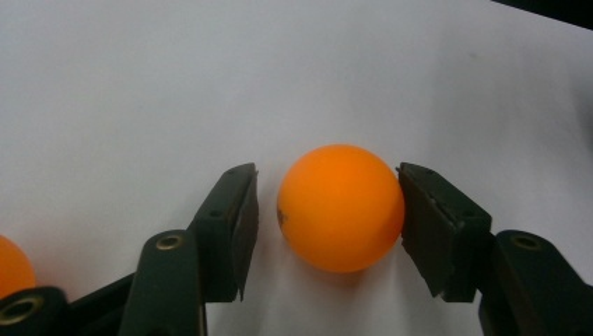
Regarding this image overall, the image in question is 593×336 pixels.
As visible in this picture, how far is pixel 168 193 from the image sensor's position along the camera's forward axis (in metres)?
0.117

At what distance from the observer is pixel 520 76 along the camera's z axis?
0.191 m

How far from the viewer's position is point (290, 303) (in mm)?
100

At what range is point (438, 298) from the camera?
10.6 centimetres

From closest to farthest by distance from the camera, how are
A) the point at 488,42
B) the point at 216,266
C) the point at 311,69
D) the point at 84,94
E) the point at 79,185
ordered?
the point at 216,266 → the point at 79,185 → the point at 84,94 → the point at 311,69 → the point at 488,42

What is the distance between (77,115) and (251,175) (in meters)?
0.096

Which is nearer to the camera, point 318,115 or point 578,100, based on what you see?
point 318,115

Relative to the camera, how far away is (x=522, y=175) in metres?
0.145

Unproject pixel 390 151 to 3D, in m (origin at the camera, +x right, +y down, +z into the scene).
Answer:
(0.044, -0.008, 0.142)

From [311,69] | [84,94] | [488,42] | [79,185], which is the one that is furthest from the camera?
[488,42]

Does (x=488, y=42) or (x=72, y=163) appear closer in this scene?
(x=72, y=163)

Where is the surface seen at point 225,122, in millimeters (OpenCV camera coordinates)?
(-33, -21, 140)

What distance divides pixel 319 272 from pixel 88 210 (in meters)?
0.087

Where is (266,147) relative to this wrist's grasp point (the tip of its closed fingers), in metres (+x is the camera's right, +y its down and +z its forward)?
(-0.023, -0.017, 0.021)

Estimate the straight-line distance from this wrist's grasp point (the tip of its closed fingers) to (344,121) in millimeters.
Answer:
49

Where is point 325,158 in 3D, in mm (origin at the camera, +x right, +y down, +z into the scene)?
(7, -2, 79)

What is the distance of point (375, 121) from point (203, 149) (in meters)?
0.084

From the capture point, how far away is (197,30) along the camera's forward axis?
0.581 feet

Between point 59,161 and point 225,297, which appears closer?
point 225,297

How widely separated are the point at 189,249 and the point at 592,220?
0.171 metres

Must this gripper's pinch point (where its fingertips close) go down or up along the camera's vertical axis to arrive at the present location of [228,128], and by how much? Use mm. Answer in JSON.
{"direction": "up", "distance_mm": 26}

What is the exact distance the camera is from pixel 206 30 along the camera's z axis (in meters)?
0.178

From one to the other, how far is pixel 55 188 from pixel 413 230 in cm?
12.6

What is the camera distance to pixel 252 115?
145mm

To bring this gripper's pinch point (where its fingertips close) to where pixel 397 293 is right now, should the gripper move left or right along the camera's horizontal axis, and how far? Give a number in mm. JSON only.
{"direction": "right", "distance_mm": 26}

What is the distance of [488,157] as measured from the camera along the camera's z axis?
5.85 inches

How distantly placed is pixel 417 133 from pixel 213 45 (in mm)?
121
